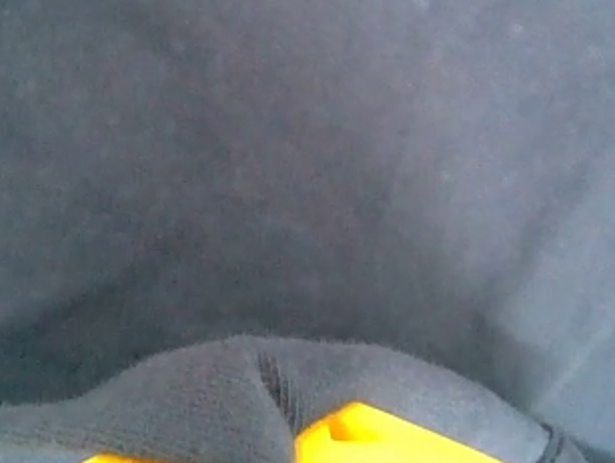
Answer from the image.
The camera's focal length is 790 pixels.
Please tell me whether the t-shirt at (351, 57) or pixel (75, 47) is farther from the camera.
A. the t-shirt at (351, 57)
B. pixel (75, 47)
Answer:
A
